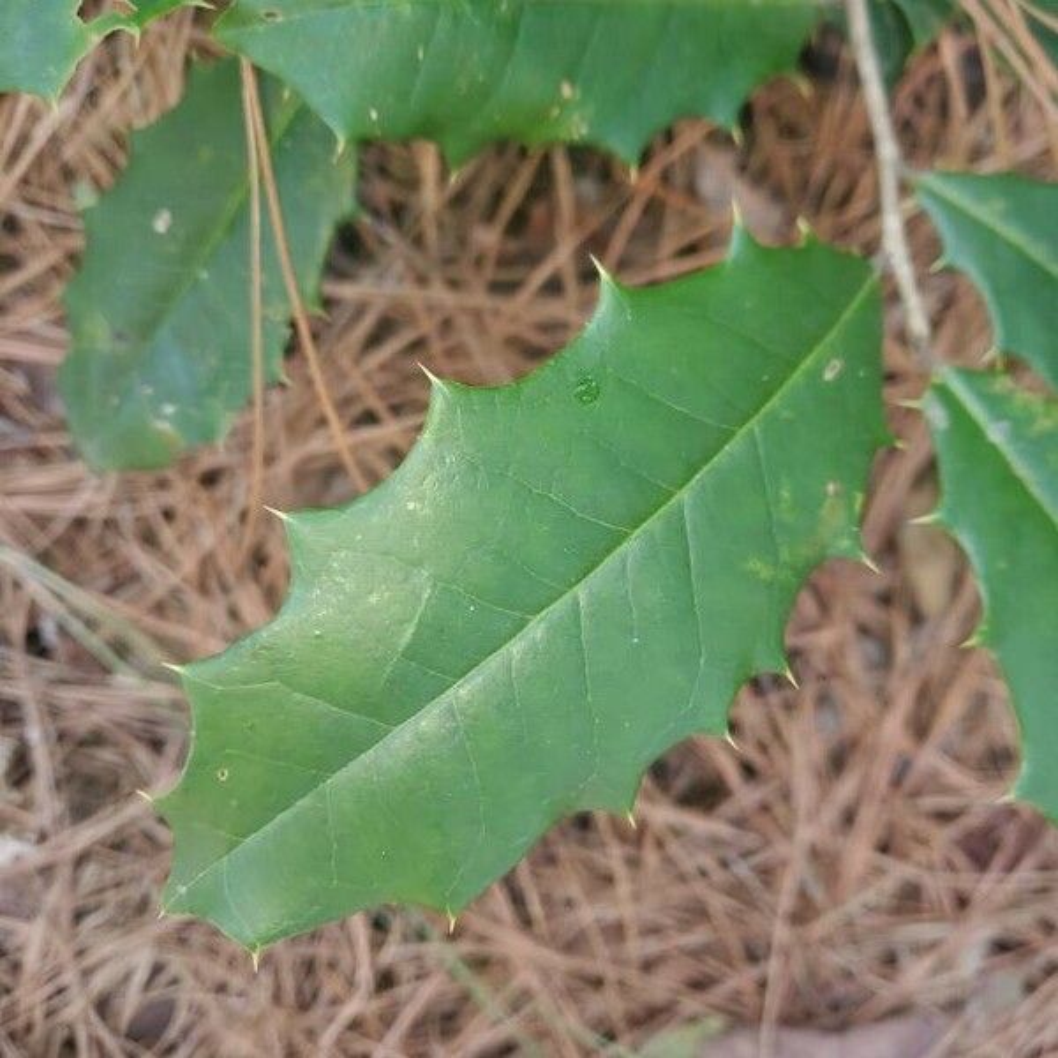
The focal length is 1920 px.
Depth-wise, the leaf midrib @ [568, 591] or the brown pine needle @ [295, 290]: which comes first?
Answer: leaf midrib
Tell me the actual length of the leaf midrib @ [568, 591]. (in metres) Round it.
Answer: 0.07
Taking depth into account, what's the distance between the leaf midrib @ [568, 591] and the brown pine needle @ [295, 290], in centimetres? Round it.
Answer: 4
